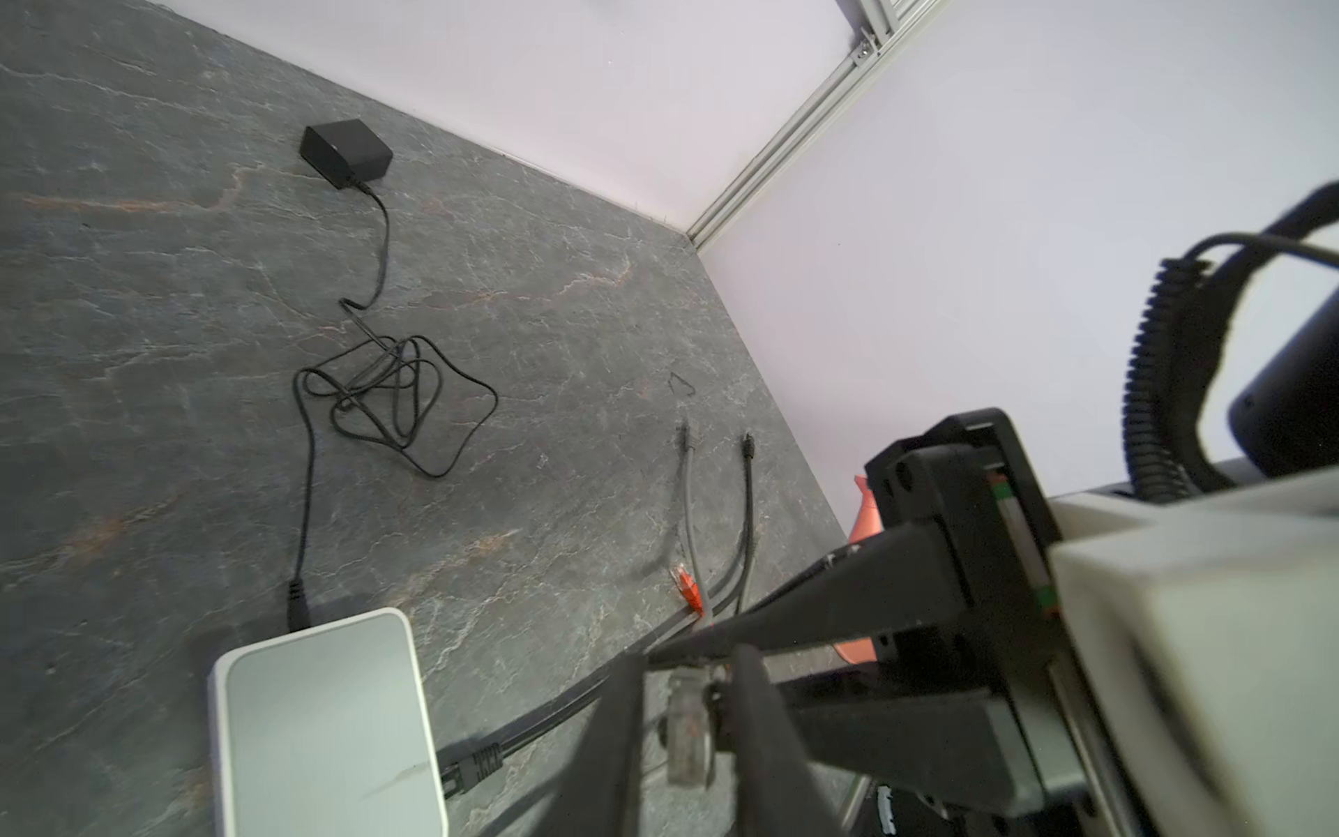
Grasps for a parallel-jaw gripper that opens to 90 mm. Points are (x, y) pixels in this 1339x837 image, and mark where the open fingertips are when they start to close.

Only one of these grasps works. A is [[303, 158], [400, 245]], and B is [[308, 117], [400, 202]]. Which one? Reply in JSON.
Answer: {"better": "B", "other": "finger_hits_object"}

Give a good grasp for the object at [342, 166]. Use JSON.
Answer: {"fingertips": [[285, 133], [391, 191]]}

